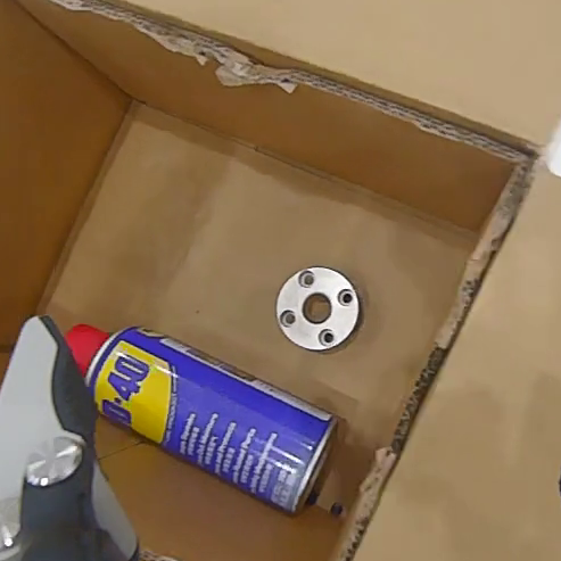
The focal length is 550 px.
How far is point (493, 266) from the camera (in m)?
0.226
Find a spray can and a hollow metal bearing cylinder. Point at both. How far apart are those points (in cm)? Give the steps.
Spray can: pixel (214, 415), depth ≈ 33.0 cm
Hollow metal bearing cylinder: pixel (315, 299), depth ≈ 37.7 cm
Gap across the image ≈ 9.1 cm
Depth gap = 37.7 - 33.0 = 4.7 cm
Straight-line distance = √(gap across the image² + depth gap²) = √(9.1² + 4.7²) = 10.2 cm
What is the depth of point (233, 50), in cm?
25.8
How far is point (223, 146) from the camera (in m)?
0.412
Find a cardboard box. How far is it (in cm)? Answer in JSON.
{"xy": [255, 32], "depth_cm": 24.6}
